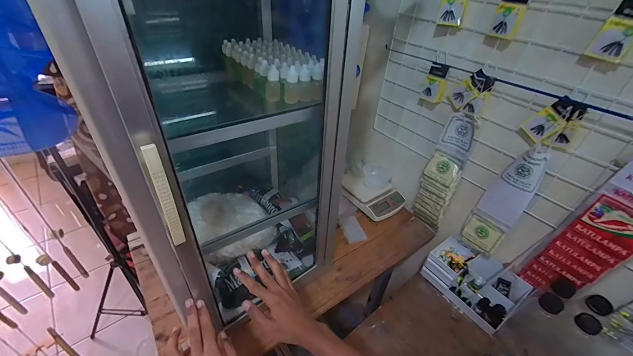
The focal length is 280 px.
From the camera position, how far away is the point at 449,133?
759mm

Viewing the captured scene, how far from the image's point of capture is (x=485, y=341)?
0.700m

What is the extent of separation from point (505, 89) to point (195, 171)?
30.69 inches

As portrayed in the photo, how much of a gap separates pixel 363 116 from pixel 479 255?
55.9 cm

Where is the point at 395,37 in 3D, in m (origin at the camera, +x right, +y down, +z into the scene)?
(0.225, -0.399, 0.790)

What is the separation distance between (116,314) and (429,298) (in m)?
1.408

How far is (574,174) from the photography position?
580mm

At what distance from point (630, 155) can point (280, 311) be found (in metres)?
0.665

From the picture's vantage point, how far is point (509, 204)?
688mm

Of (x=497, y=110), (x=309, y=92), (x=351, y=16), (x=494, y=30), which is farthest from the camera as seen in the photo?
(x=497, y=110)

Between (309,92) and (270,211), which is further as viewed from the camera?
(270,211)

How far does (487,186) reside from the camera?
0.736 metres

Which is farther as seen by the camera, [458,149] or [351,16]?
[458,149]

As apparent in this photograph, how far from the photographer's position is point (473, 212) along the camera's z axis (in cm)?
77.4

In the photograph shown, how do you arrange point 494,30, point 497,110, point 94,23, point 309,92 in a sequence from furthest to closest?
point 497,110
point 494,30
point 309,92
point 94,23

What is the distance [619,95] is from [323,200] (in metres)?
0.557

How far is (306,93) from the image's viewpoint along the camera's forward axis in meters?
0.461

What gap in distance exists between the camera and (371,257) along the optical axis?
0.792 metres

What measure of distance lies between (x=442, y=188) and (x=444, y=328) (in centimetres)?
37.0

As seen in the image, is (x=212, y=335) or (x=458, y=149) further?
(x=458, y=149)

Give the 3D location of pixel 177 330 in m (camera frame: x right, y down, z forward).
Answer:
(-0.219, 0.241, 0.438)

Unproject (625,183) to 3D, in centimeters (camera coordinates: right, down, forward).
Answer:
(56.3, 0.9, 50.7)

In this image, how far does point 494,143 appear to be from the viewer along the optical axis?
2.258 ft
